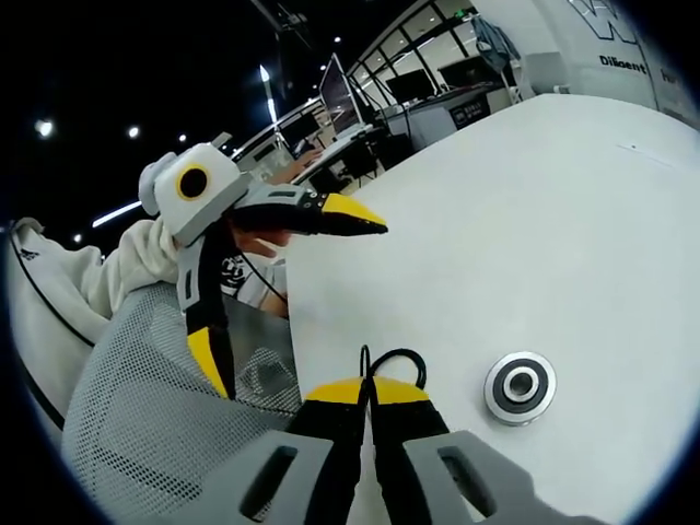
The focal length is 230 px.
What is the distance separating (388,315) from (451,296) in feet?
0.188

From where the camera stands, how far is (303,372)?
0.202 metres

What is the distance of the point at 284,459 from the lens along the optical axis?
4.7cm

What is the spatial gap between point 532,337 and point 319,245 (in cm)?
35.0

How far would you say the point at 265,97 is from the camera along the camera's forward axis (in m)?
3.227

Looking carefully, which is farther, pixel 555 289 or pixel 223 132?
pixel 223 132

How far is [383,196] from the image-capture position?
1.383 feet

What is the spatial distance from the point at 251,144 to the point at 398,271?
5.396 m

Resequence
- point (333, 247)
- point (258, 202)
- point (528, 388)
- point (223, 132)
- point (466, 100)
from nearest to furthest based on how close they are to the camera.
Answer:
point (528, 388) → point (258, 202) → point (333, 247) → point (466, 100) → point (223, 132)

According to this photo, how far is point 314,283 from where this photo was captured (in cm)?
31.5

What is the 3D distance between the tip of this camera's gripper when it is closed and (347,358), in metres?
0.068

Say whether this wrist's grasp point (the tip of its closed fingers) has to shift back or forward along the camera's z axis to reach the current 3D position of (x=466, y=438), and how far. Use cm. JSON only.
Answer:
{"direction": "back", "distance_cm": 7.5}

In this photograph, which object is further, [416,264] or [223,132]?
[223,132]

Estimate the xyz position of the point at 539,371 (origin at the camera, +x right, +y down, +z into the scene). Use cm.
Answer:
(9.4, 5.4, 8.7)

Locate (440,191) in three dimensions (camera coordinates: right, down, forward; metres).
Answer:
(0.118, -0.117, 0.323)

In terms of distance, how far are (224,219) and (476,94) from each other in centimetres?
224.9

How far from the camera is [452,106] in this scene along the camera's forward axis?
1.491 metres

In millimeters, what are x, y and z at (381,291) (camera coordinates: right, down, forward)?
(19, 22, 232)

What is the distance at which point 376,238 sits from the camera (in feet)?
1.034

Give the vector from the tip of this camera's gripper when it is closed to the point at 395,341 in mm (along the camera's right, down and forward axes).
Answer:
(23, -4, 53)

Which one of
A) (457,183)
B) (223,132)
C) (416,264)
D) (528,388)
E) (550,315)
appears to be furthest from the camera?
(223,132)

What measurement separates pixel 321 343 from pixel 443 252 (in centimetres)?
15.3

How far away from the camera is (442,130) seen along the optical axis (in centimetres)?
171.4

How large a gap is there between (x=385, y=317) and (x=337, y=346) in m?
0.052

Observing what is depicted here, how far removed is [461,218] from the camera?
25.0cm

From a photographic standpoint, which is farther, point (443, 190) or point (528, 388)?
point (443, 190)

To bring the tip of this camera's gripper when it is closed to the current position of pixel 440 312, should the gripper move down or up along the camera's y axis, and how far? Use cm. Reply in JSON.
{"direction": "up", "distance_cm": 2.8}
